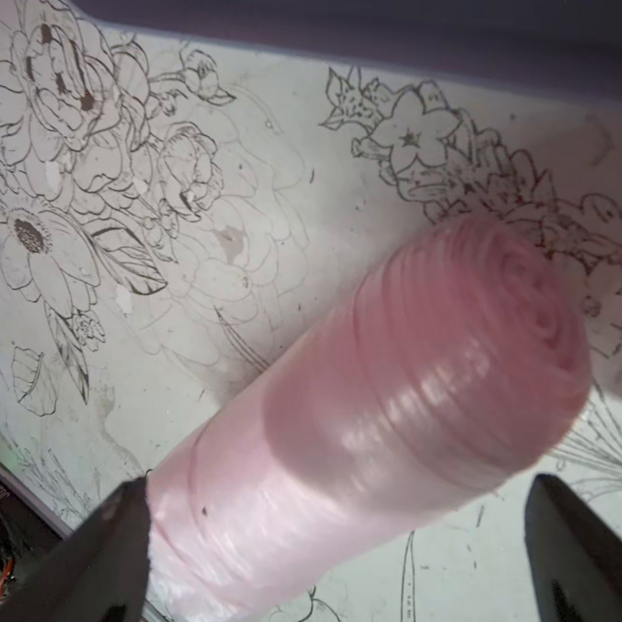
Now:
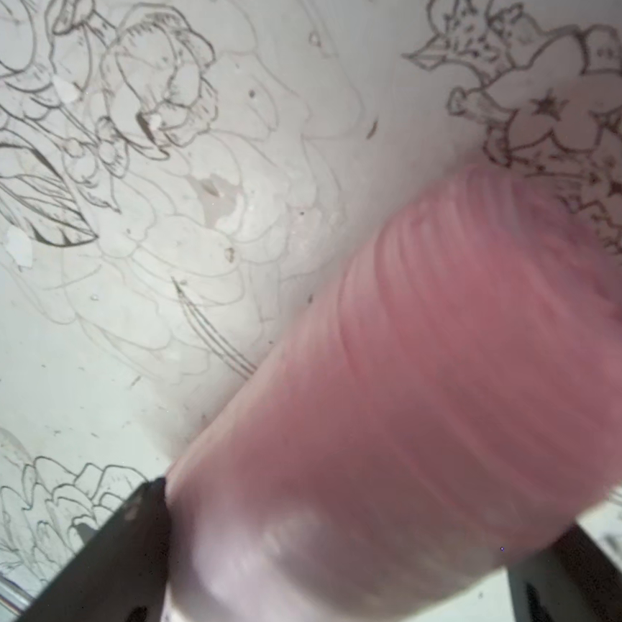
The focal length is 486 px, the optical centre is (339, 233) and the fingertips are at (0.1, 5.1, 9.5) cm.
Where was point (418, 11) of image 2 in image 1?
[321, 95]
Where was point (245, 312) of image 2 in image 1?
[261, 325]
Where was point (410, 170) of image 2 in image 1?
[339, 199]
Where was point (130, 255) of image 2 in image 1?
[187, 293]
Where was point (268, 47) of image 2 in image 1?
[244, 135]
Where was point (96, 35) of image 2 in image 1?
[153, 147]
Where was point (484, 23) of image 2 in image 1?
[359, 94]
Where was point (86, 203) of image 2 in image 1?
[158, 260]
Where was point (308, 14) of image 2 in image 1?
[262, 110]
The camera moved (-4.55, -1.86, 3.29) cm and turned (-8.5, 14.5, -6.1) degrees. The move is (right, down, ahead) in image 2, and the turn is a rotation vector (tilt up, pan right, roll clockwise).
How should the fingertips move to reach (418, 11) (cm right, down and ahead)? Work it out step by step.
Same point in image 1: (321, 95)
Lens distortion: small
With the camera's turn undone = (321, 95) rotated by (8.5, -14.5, 6.1) degrees = (210, -3)
Disparity in x = 210 − 418 = -208 px
Pixels from centre = 210 − 339 = -129 px
Depth = (focal length × move right − pixels from centre × move ahead) ÷ disparity = (486 × (-4.55) − (-129) × 3.29) ÷ (-208) = (-2211.3 − (-424.41)) ÷ (-208) = -1786.89 ÷ (-208) = 8.6 cm
Right of the camera ≈ 1.4 cm
Down from the camera ≈ -3.7 cm
Offset = (right, down, depth) − fingertips = (1.4, -3.7, 8.6) − (0.1, 5.1, 9.5) = (1.3, -8.8, -0.9) cm
Between the fingers? no
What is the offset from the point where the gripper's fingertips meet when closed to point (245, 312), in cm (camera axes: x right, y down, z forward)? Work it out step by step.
Same point in image 1: (261, 325)
Lens distortion: small
With the camera's turn undone = (261, 325) rotated by (8.5, -14.5, 6.1) degrees = (123, 240)
Disparity in x = 123 − 245 = -122 px
Pixels from centre = 123 − 339 = -216 px
Depth = (focal length × move right − pixels from centre × move ahead) ÷ disparity = (486 × (-4.55) − (-216) × 3.29) ÷ (-122) = (-2211.3 − (-710.64)) ÷ (-122) = -1500.66 ÷ (-122) = 12.3 cm
Right of the camera = (x − centre x) × depth ÷ focal length = (245 − 339) × 12.3 ÷ 486 = -2.4 cm
Down from the camera = (y − centre y) × depth ÷ focal length = (312 − 233) × 12.3 ÷ 486 = 2.0 cm
Offset = (right, down, depth) − fingertips = (-2.4, 2.0, 12.3) − (0.1, 5.1, 9.5) = (-2.5, -3.1, 2.8) cm
Between the fingers? no
